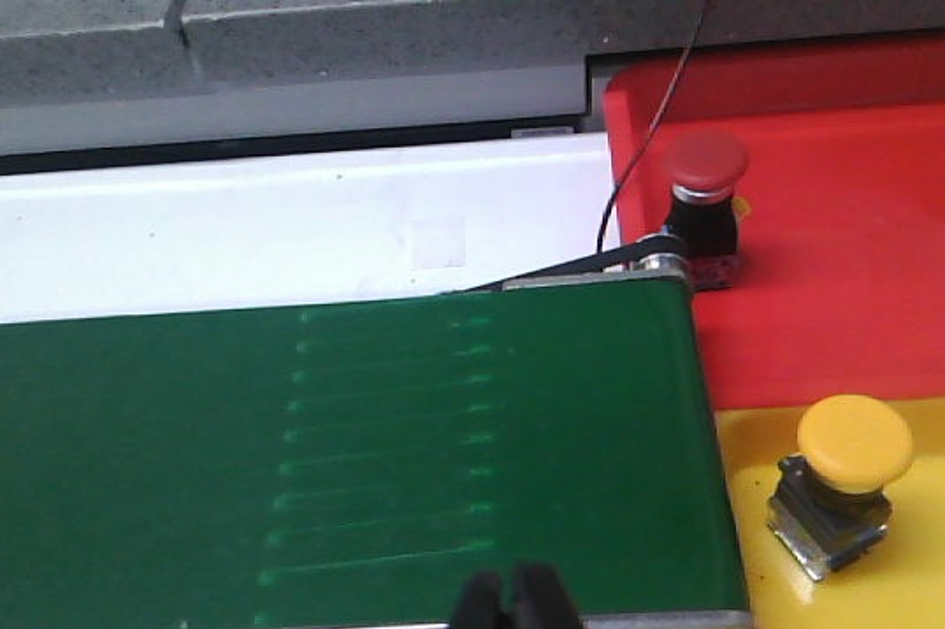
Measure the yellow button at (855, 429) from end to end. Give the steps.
Real span ≈ 3.5 cm
Opposite edges: (855, 396), (855, 492)
Apparent span = 492 - 396 = 96 px
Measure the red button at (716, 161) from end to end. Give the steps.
Real span ≈ 3.6 cm
Opposite edges: (664, 161), (747, 161)
Apparent span = 747 - 664 = 83 px
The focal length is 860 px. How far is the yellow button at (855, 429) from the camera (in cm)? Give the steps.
Depth = focal length × real span / apparent span = 860 × 3.5 / 96 = 31.4 cm
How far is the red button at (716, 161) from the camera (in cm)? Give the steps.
Depth = focal length × real span / apparent span = 860 × 3.6 / 83 = 37.3 cm
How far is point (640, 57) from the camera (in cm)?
50.5
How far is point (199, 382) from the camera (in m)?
0.351
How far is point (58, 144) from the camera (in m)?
0.551
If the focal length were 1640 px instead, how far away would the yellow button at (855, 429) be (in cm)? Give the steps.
Depth = focal length × real span / apparent span = 1640 × 3.5 / 96 = 59.8 cm
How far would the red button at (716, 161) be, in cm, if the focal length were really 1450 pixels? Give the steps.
Depth = focal length × real span / apparent span = 1450 × 3.6 / 83 = 62.9 cm
